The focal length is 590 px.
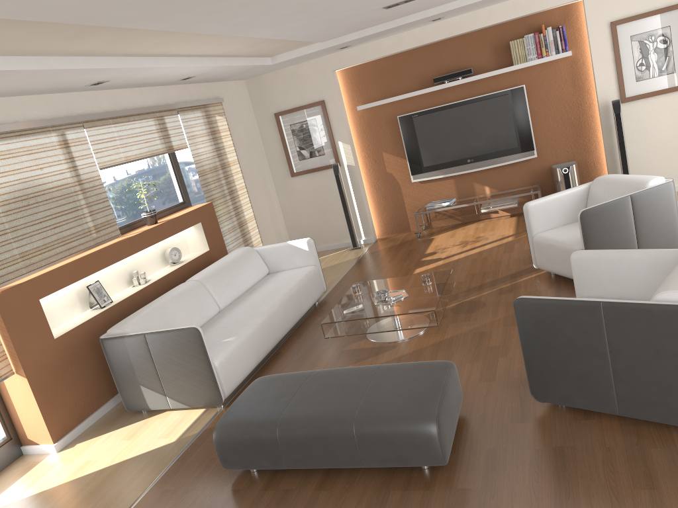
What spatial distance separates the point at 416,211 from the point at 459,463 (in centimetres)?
488

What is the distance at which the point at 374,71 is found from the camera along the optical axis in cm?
758

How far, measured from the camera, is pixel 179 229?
5.91 m

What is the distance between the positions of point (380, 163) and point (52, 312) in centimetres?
465

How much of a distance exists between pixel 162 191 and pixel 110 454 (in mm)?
3137

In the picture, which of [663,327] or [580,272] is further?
[580,272]

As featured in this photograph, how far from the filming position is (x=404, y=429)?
282 cm

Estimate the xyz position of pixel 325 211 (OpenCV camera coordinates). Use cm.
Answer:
(-19, -59, 811)

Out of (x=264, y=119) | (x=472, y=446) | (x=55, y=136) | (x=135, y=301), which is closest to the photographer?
(x=472, y=446)

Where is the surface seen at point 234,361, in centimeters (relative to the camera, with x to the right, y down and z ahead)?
(-77, 79, 431)

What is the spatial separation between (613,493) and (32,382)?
3.68 metres

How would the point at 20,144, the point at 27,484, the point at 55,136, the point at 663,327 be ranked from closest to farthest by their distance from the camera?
the point at 663,327 < the point at 27,484 < the point at 20,144 < the point at 55,136

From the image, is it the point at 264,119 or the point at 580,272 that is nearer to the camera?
the point at 580,272

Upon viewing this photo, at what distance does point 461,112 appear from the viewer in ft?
24.0

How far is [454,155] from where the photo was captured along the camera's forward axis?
7496mm

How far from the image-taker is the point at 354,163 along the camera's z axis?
7.78 metres

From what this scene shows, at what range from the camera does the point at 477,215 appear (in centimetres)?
772

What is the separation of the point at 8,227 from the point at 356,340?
8.95ft

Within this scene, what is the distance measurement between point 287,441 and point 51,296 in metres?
2.66

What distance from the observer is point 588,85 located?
686 centimetres

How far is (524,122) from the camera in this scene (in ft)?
23.3

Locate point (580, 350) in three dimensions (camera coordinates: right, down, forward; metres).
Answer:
(1.19, 0.48, 2.90)

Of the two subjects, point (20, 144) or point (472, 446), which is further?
point (20, 144)
